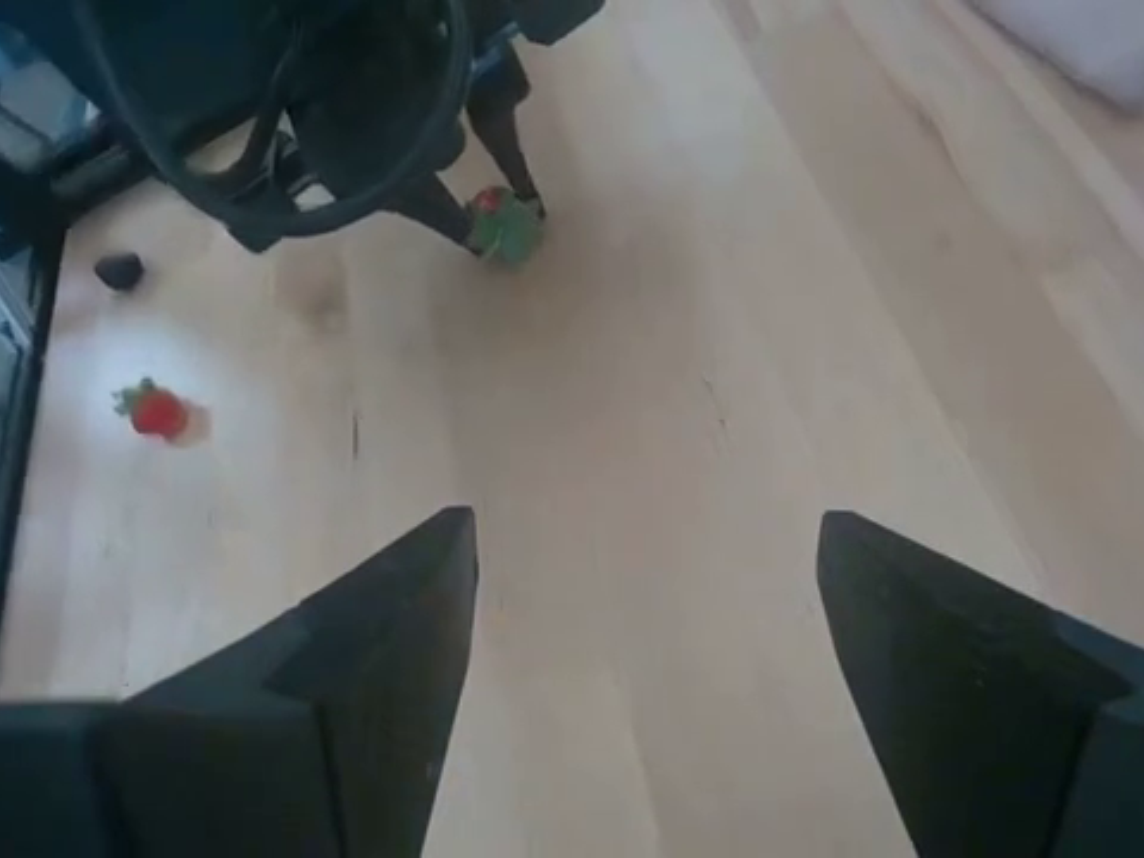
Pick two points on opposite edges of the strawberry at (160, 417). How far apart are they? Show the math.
Real size ≈ 3.4 cm
Endpoints: (131, 388), (178, 435)
Size in the image = √((178 − 131)² + (435 − 388)²) = 66 px
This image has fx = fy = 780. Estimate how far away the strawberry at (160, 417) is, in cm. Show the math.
Distance from the camera = focal length × real size ÷ size in the image = 780 × 3.4 ÷ 66 = 40.2 cm
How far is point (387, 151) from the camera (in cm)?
26.7
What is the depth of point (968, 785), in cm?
7.3
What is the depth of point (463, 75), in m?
0.257
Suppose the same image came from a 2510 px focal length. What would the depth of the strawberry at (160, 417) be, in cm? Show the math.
Distance from the camera = focal length × real size ÷ size in the image = 2510 × 3.4 ÷ 66 = 129.3 cm
